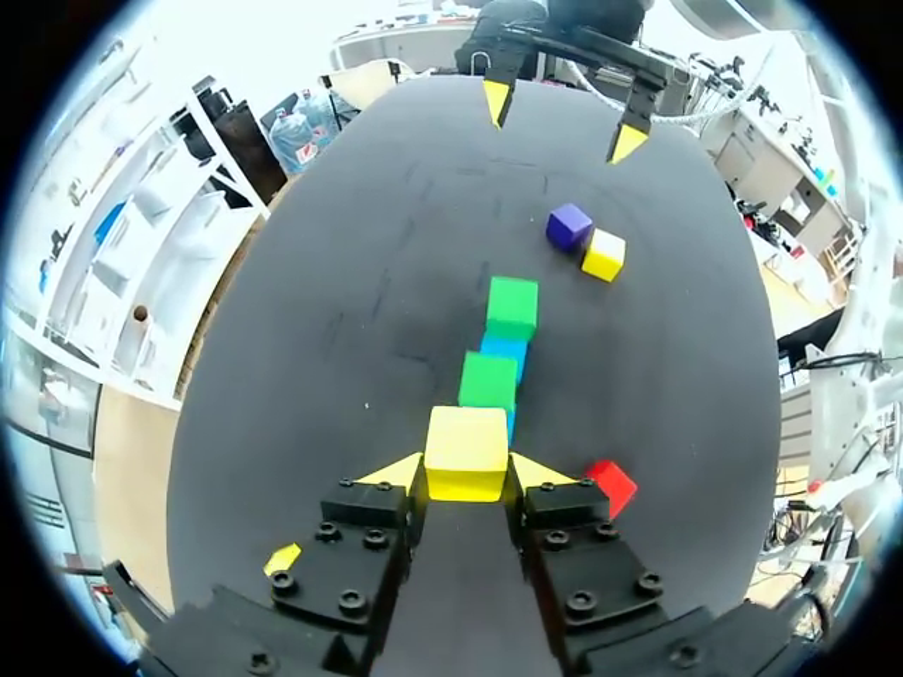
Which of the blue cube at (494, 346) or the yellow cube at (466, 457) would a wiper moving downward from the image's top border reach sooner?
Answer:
the blue cube
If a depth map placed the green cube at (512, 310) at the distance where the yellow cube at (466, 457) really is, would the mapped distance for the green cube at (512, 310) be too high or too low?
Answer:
too low
